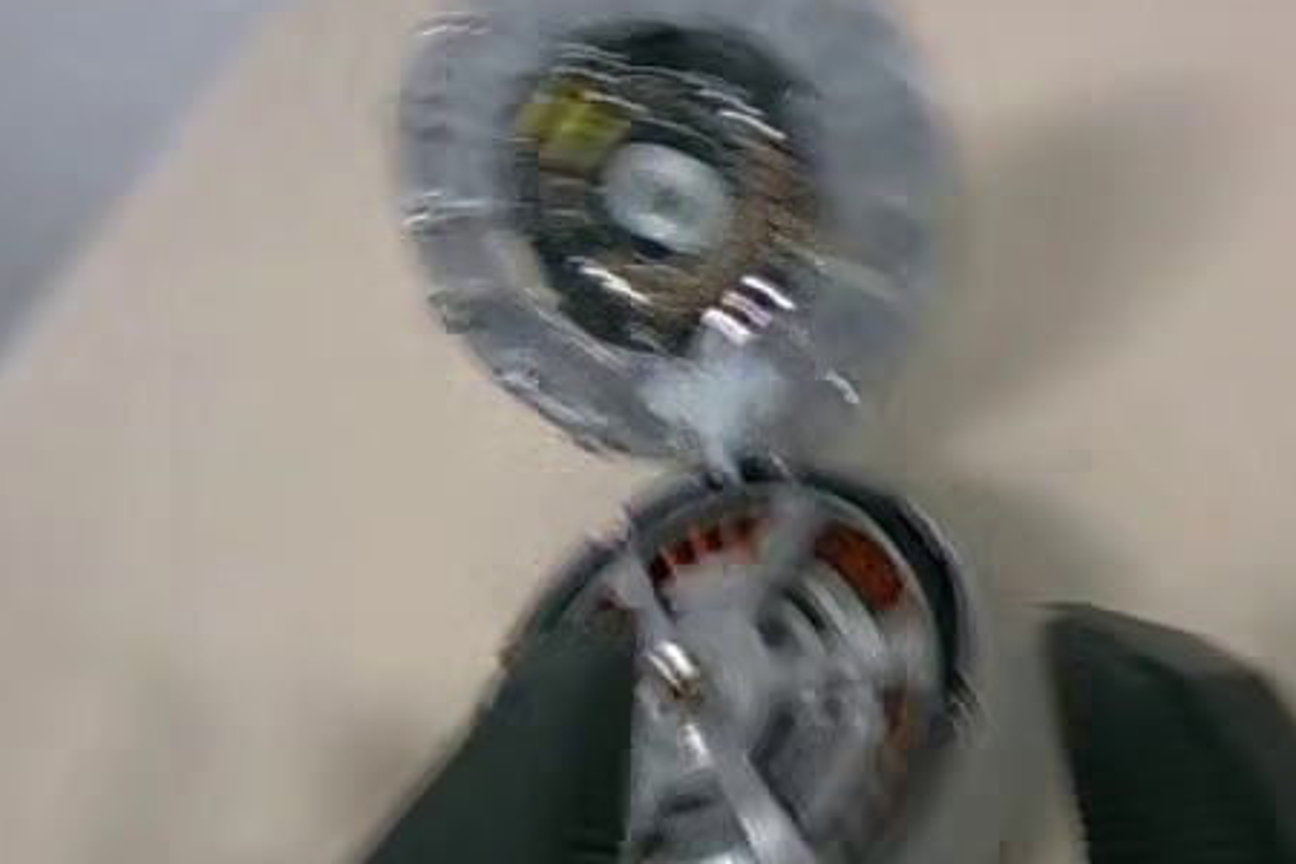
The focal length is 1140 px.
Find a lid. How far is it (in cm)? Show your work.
Position in the image: (675, 142)
Endpoints: (404, 175), (940, 175)
Span in pixels = 940 - 404 = 536 px
Actual span: about 8.8 cm
Depth = focal length * actual span / span in pixels = 1140 * 8.8 / 536 = 18.7 cm
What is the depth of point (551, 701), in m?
0.084
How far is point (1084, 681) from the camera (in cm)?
9.3
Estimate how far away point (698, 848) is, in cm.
16.8
